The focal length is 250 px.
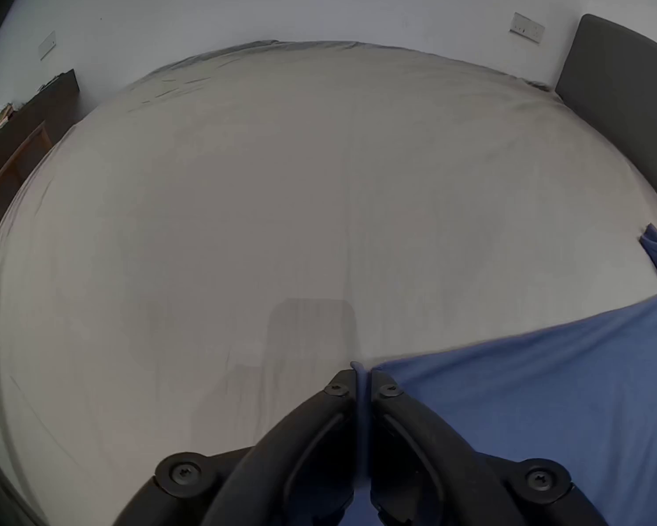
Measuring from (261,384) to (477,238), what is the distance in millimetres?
180

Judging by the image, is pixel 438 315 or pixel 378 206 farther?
pixel 378 206

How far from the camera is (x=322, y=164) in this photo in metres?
0.222

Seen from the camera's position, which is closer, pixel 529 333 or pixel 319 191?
pixel 529 333

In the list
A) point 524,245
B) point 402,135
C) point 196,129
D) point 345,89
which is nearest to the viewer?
point 524,245

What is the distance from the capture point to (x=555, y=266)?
153 mm

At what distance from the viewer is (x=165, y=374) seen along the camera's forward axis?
0.402 ft

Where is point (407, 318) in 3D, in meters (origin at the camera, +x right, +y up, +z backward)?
(0.046, -0.033, -0.139)

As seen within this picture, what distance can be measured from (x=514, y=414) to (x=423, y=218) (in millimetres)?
153

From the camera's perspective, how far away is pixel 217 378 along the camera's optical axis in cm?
12.3

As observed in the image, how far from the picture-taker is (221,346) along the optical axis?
0.133 metres

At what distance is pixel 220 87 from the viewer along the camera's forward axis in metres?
0.396

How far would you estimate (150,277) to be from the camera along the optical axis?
0.524ft

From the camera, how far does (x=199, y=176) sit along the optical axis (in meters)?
0.223

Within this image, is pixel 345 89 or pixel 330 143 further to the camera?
pixel 345 89

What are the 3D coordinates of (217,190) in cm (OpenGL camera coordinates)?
(-10.1, 6.4, -20.7)

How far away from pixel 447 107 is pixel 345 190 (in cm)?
28.4

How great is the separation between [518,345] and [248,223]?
8.16 inches

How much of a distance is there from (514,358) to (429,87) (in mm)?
483

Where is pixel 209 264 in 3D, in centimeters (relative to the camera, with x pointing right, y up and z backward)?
(-8.3, -0.1, -16.4)

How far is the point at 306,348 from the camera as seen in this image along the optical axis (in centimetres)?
13.2

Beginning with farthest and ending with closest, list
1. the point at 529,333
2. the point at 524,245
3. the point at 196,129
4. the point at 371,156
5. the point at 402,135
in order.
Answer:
the point at 196,129
the point at 402,135
the point at 371,156
the point at 524,245
the point at 529,333

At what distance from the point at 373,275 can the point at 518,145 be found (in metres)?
0.325
